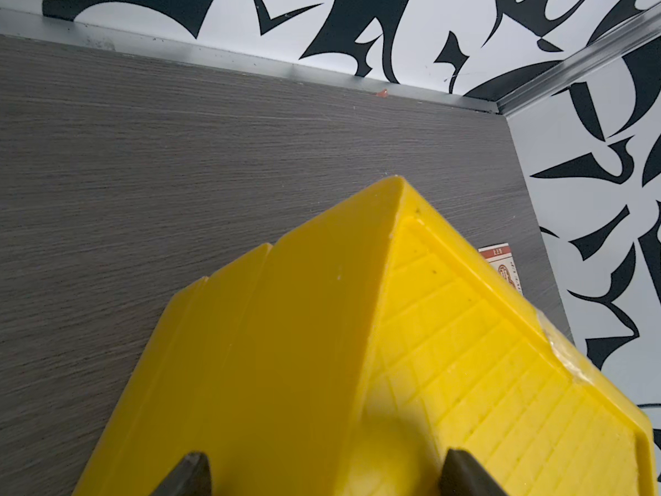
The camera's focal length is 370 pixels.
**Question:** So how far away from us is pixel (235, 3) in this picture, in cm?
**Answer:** 33.9

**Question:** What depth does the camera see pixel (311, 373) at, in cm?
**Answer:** 8.5

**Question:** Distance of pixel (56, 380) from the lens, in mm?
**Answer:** 221

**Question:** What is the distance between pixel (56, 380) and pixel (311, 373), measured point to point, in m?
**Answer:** 0.219

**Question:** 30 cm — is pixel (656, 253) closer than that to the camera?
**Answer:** no

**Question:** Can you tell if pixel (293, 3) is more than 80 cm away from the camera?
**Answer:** no

